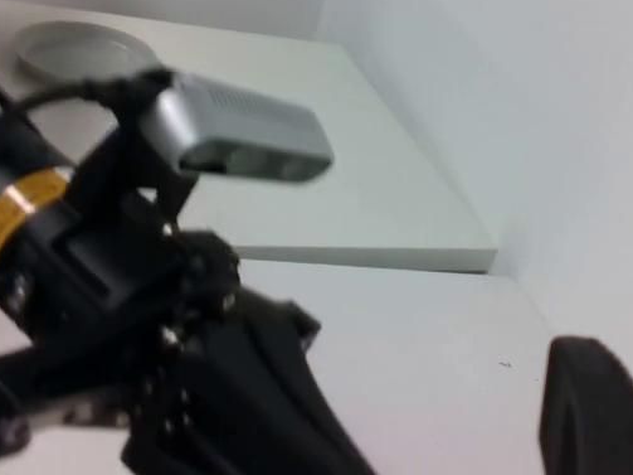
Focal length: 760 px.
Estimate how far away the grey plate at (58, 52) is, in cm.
120.8
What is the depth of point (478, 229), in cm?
99.8
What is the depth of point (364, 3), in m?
1.471
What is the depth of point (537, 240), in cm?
88.2
